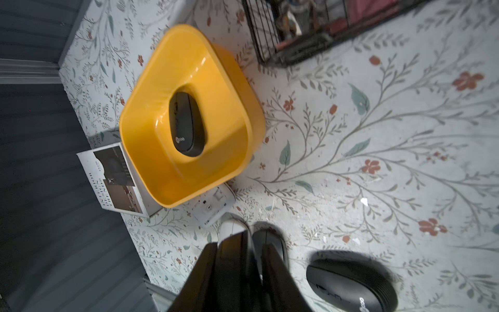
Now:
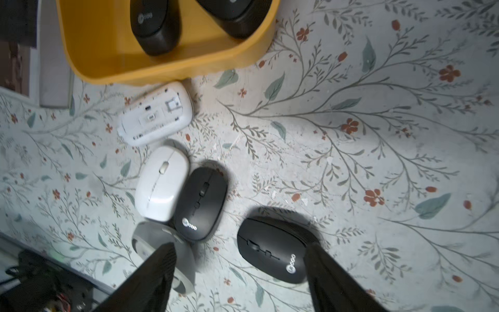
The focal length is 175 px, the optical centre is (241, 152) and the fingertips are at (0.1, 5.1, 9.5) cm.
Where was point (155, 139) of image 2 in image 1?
[218, 218]
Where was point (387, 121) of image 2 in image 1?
[411, 151]
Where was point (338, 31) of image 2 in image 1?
[319, 90]
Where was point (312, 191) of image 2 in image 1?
[360, 231]
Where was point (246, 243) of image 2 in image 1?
[316, 287]
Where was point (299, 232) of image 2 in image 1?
[361, 275]
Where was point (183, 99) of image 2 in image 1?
[223, 189]
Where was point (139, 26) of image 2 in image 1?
[178, 144]
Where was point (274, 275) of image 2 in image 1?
out of view
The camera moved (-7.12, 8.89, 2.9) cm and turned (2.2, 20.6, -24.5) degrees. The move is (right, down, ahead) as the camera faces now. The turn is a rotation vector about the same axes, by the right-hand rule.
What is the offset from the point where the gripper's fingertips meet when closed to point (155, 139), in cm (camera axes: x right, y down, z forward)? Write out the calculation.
Match in image 1: (218, 218)
Lens distortion: small, but non-square pixels can throw off triangulation
Depth by eye ≈ 23.5 cm
Right of the camera ≈ -11.5 cm
Down from the camera ≈ -1.6 cm
From the fingertips = (right, down, depth) - fingertips = (-11.5, -1.6, 23.5) - (0.1, 5.1, 9.5) = (-11.6, -6.7, 14.0) cm
Between the fingers? no
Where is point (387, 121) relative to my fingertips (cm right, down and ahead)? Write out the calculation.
Match in image 1: (411, 151)
Lens distortion: small
Without the rotation = (411, 151) rotated by (-2.2, -20.6, 24.5) degrees = (307, 202)
Shift in y = 202 - 121 = 81 px
Pixels from centre = 202 - 152 = 50 px
Depth = (focal length × move down - pixels from centre × move ahead) / shift = (175 × 8.89 - 50 × 2.9) / 81 = (1555.75 - 145) / 81 = 1410.75 / 81 = 17.4 cm
Right of the camera ≈ 14.5 cm
Down from the camera ≈ -2.9 cm
From the fingertips = (right, down, depth) - fingertips = (14.5, -2.9, 17.4) - (0.1, 5.1, 9.5) = (14.4, -8.0, 7.9) cm
Between the fingers? no
